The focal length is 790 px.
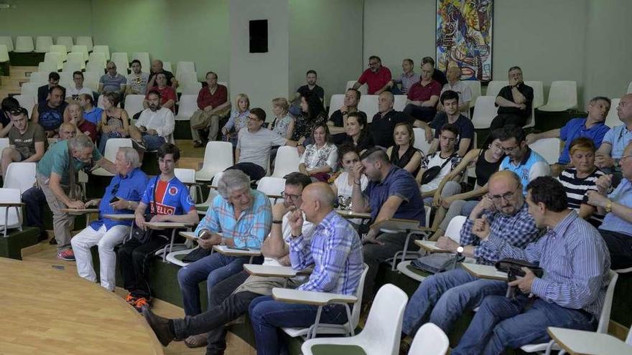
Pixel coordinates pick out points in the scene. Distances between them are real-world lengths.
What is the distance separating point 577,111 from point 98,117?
20.6 ft

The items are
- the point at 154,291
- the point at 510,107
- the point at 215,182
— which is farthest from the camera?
the point at 510,107

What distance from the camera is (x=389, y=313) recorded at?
375 centimetres

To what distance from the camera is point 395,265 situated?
554cm

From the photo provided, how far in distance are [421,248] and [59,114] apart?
634 cm

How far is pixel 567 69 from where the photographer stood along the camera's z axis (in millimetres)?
11039

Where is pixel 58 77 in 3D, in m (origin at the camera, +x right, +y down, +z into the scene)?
(-3.79, -1.47, 11.66)

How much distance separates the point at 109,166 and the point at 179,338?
128 inches

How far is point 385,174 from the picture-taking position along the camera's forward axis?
583cm

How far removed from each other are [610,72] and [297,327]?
21.1ft

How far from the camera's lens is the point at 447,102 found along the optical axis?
7.64 meters

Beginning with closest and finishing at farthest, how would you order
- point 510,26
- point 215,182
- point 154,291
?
point 154,291 < point 215,182 < point 510,26

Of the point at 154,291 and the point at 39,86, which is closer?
the point at 154,291

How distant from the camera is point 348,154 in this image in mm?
6027

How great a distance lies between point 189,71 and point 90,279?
27.3ft

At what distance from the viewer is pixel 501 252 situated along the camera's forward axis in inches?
178

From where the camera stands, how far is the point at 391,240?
223 inches

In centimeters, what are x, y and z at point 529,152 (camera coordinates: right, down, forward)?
(161, -19, 597)

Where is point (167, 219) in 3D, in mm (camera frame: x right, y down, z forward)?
(-1178, 337, 6301)

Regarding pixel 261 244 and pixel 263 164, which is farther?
pixel 263 164

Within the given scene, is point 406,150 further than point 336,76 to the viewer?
No

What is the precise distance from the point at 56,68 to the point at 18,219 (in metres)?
7.69

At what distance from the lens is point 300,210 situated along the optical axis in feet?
15.7
